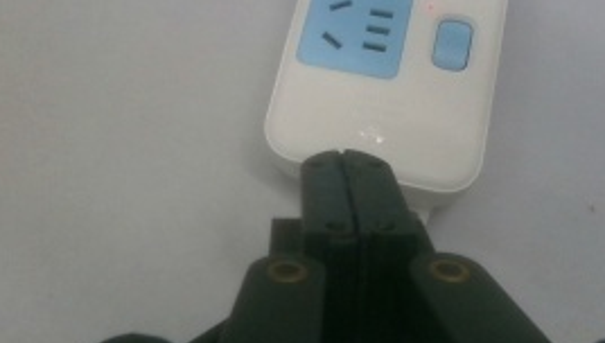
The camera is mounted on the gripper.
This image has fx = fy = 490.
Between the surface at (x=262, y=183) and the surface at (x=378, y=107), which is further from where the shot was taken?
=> the surface at (x=262, y=183)
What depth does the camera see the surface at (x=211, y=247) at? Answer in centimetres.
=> roughly 17.9 cm
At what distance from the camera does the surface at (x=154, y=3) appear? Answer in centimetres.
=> roughly 20.4 cm
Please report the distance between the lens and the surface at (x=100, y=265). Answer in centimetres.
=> roughly 18.0 cm
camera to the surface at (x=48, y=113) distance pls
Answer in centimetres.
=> roughly 19.5 cm
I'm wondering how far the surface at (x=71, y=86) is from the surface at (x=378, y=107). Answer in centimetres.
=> roughly 12.6 cm
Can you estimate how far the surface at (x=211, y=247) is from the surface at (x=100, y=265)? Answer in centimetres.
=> roughly 4.1 cm
